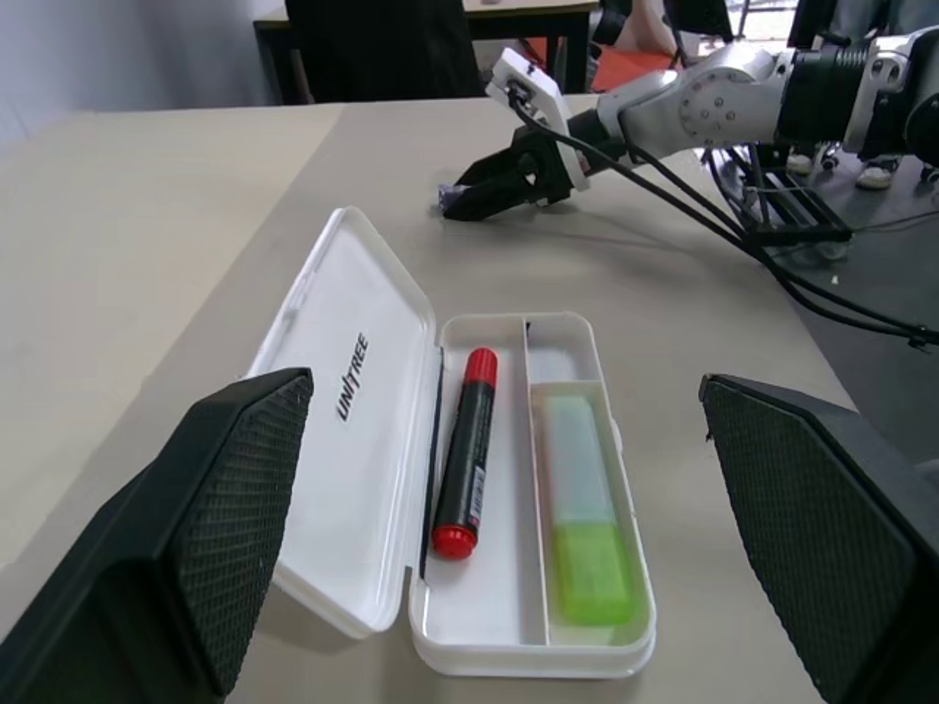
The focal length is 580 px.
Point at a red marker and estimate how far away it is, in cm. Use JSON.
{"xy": [467, 449], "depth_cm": 25.8}
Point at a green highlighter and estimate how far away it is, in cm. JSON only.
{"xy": [583, 506], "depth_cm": 23.2}
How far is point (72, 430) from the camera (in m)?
0.302
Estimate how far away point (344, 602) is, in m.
0.178
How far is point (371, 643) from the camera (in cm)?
21.2
